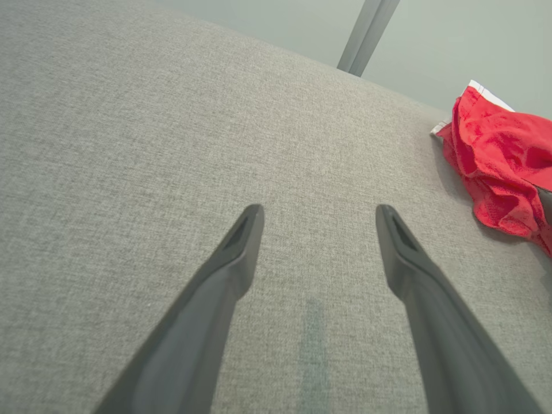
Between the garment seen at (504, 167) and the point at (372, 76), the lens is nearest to the garment seen at (504, 167).
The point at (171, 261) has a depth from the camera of 139 millimeters.
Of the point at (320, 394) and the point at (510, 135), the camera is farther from the point at (510, 135).
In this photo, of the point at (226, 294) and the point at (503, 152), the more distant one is the point at (503, 152).
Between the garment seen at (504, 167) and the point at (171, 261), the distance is 260 millimeters.
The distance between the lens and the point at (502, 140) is 230 millimeters.
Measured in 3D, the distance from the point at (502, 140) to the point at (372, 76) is 508 millimeters.
